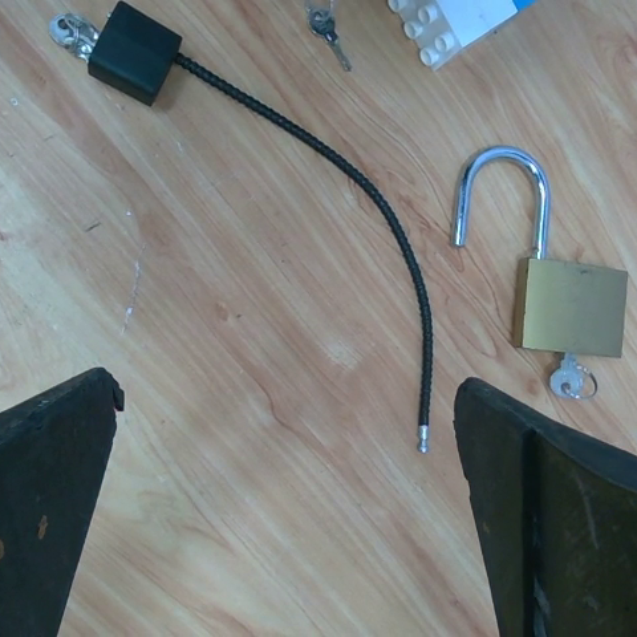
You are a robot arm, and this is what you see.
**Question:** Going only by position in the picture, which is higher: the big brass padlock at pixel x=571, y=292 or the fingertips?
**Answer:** In the picture, the big brass padlock at pixel x=571, y=292 appears higher than the fingertips.

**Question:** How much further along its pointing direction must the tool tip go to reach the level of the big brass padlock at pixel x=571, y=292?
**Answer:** The fingertips would come level with the big brass padlock at pixel x=571, y=292 after a forward move of 13.1 centimetres.

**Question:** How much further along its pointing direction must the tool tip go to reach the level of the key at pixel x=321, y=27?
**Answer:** The fingertips would come level with the key at pixel x=321, y=27 after a forward move of 21.6 centimetres.

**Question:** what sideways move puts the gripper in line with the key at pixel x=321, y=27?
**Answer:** The side offset from the fingertips to the key at pixel x=321, y=27 works out to 1.3 centimetres to the right.

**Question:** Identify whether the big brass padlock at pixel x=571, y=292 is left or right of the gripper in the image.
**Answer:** To bring the tool in line with the big brass padlock at pixel x=571, y=292, nudge it right.

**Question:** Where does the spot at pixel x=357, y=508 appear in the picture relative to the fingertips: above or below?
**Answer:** In the picture, the spot at pixel x=357, y=508 is below the fingertips.

